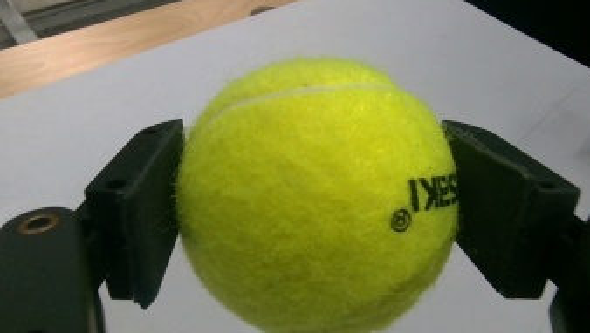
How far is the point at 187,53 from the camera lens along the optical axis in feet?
1.246

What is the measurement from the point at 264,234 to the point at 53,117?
298 millimetres

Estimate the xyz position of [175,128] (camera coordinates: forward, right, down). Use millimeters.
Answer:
(100, -32, -10)

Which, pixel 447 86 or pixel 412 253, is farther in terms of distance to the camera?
pixel 447 86

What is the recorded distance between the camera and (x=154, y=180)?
8.3 cm

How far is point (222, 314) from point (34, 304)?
0.178 m

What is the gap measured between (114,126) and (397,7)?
390mm

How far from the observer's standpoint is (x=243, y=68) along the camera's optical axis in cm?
37.5

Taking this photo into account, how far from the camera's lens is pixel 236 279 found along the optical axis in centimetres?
8.2

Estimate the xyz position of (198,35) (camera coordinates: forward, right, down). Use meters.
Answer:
(0.403, -0.103, -0.139)

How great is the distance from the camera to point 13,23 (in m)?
1.423

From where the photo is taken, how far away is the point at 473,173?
0.301 ft

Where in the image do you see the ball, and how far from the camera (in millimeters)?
(316,199), 74 millimeters

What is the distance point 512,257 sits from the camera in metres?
0.081

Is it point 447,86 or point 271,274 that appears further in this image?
point 447,86

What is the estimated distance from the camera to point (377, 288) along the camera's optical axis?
79 mm

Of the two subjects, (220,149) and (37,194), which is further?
(37,194)

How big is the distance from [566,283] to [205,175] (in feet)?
0.250
